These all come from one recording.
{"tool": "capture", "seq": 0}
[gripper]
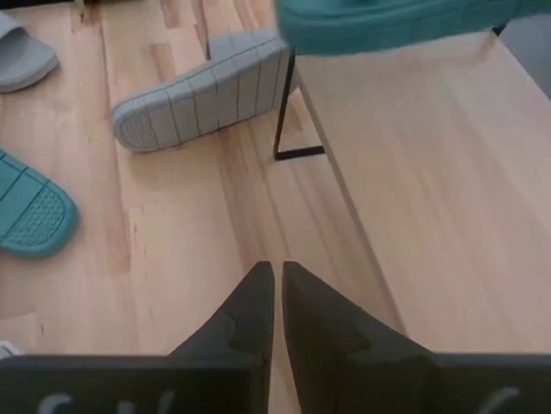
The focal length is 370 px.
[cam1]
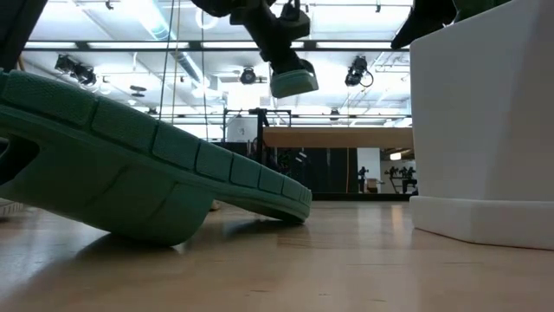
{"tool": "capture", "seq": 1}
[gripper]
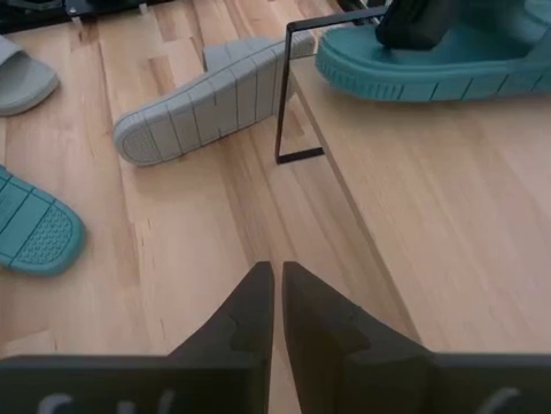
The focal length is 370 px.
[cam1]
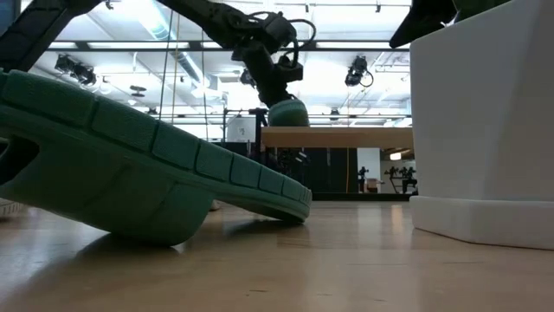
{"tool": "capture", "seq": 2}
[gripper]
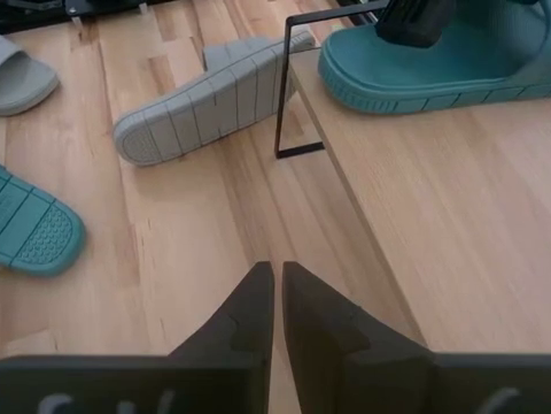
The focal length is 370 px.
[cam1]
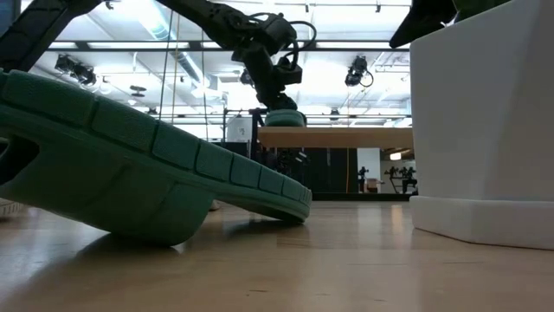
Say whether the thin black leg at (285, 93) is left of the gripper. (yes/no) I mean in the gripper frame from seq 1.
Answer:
No.
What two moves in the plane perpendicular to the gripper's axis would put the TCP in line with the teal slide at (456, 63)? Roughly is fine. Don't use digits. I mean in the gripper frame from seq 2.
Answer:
Fifteen centimetres to the right; six centimetres up.
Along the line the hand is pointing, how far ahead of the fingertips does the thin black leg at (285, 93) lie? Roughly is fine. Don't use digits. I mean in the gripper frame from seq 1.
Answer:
Twenty-seven centimetres.
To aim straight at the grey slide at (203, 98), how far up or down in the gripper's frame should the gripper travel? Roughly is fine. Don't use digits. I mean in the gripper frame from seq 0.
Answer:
Three centimetres up.
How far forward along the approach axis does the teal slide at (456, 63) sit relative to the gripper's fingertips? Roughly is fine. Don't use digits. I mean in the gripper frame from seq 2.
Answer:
Twenty-one centimetres.
